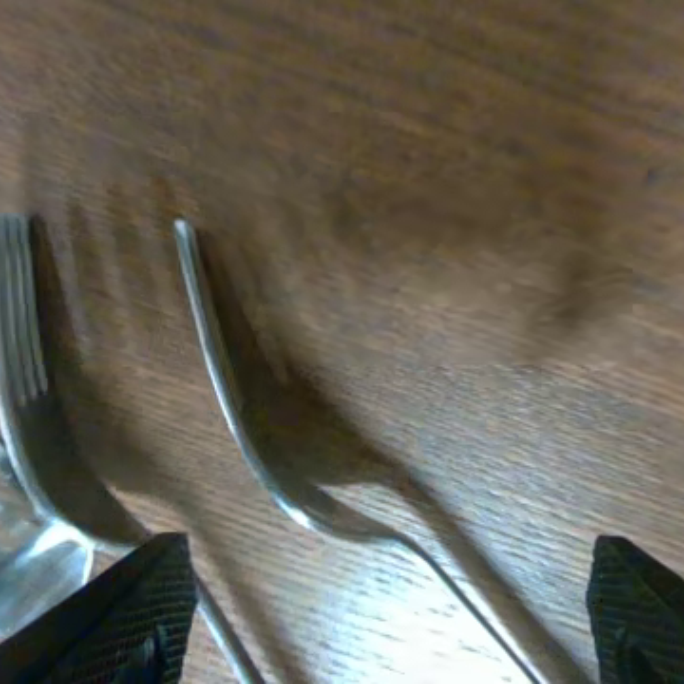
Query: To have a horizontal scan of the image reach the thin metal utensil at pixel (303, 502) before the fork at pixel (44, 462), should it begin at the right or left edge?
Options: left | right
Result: right
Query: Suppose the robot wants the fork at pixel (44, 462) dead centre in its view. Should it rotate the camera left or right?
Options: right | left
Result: left
